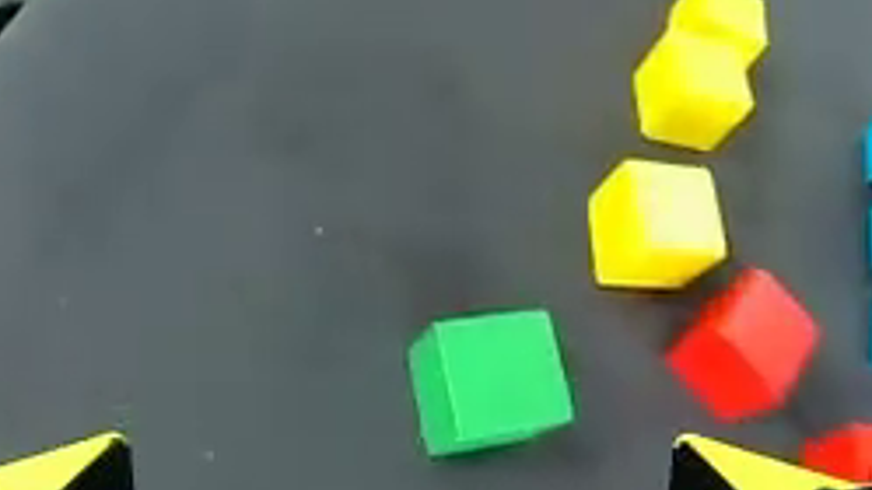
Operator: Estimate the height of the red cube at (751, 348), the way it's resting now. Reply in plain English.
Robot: Its top is 3.0 cm up.
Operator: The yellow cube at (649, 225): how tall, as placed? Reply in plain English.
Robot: Its top is 3.0 cm up.
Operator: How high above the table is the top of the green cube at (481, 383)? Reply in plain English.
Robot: It reaches 3.1 cm.
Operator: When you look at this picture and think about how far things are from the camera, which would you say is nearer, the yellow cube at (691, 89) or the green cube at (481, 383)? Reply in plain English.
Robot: The green cube is closest.
